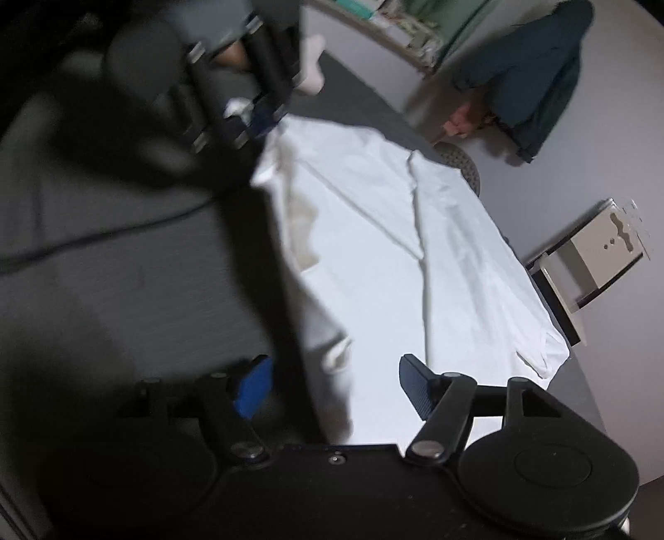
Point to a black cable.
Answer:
(103, 239)

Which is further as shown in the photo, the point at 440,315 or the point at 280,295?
the point at 440,315

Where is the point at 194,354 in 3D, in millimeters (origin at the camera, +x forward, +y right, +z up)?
(143, -73, -33)

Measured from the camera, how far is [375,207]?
30.4 centimetres

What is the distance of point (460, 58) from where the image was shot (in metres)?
1.084

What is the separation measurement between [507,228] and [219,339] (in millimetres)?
1736

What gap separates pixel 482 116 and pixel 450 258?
1280 millimetres

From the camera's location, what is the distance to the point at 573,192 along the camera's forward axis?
121.2 centimetres

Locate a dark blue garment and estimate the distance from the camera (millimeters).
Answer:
[539, 74], 873 millimeters

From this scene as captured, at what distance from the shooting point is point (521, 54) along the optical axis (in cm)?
80.2

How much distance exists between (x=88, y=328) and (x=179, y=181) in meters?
0.123

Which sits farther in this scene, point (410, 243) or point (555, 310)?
point (555, 310)

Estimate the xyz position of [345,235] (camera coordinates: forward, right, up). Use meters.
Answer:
(0.251, 0.006, 0.044)

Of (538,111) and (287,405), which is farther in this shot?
(538,111)

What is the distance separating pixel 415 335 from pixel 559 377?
379 mm

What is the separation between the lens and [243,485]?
0.047m

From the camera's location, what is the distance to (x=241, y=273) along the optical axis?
7.33 inches

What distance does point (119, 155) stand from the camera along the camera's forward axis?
170 mm

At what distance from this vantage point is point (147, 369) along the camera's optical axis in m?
0.124
